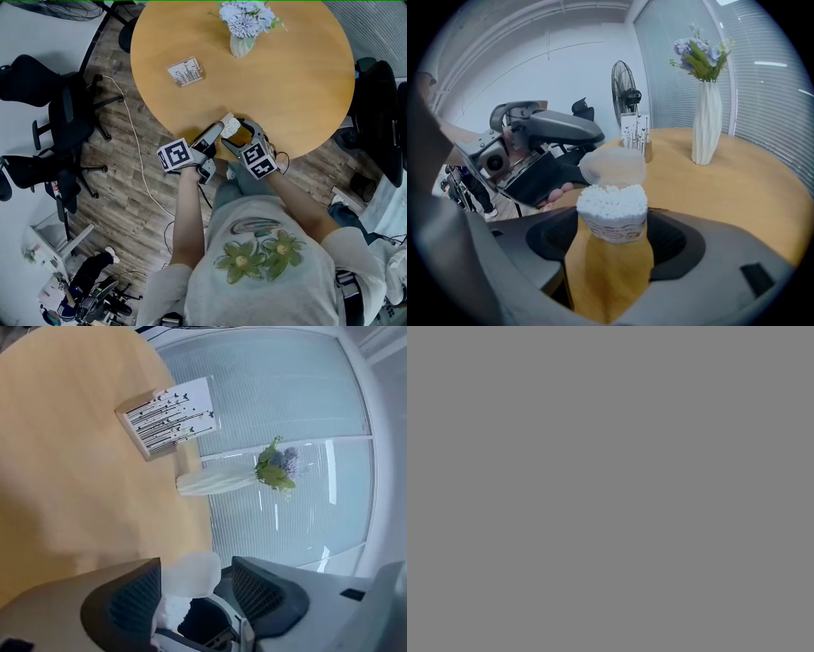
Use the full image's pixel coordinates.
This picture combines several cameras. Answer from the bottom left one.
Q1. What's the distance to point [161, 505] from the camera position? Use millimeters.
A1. About 261 mm from the camera.

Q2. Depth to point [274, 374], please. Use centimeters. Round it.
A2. The depth is 79 cm.

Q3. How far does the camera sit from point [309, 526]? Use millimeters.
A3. Point [309, 526] sits about 939 mm away.

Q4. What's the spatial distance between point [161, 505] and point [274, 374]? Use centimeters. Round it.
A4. Roughly 124 cm in a straight line.

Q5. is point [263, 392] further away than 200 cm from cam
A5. No

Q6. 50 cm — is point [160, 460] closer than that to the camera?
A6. Yes

